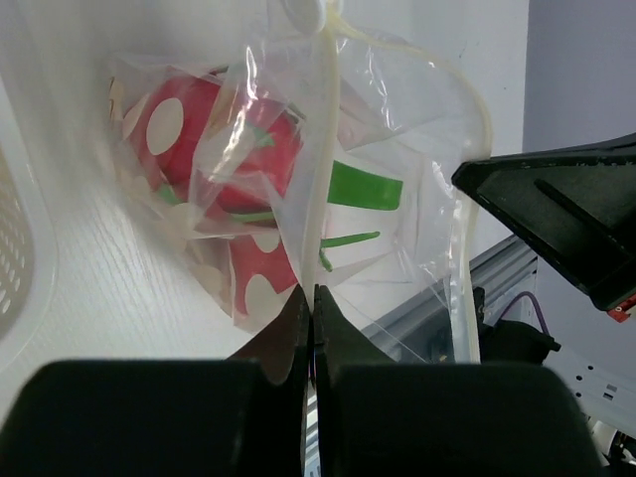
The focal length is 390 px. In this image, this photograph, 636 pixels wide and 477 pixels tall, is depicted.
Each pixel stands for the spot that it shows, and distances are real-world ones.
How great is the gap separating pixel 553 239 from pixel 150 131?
0.835ft

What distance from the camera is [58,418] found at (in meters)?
0.030

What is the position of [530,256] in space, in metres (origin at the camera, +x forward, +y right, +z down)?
(0.746, 0.409, 0.029)

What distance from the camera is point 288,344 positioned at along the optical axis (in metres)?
0.086

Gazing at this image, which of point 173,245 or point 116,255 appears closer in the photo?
point 116,255

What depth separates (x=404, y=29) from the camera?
418 mm

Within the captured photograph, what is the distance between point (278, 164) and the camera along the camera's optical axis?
0.753 ft

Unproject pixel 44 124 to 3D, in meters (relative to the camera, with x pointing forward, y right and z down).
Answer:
(0.240, -0.172, -0.074)

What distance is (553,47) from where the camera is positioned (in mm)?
625

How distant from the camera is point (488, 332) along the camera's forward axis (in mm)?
533

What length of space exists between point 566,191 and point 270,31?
0.261m

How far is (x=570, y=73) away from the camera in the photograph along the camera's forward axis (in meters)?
0.619

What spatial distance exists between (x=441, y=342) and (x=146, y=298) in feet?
1.459

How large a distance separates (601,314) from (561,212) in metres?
0.676

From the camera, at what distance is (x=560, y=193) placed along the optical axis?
0.176 m

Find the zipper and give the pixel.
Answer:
(323, 158)

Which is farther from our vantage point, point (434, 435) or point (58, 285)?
point (58, 285)

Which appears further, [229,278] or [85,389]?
[229,278]
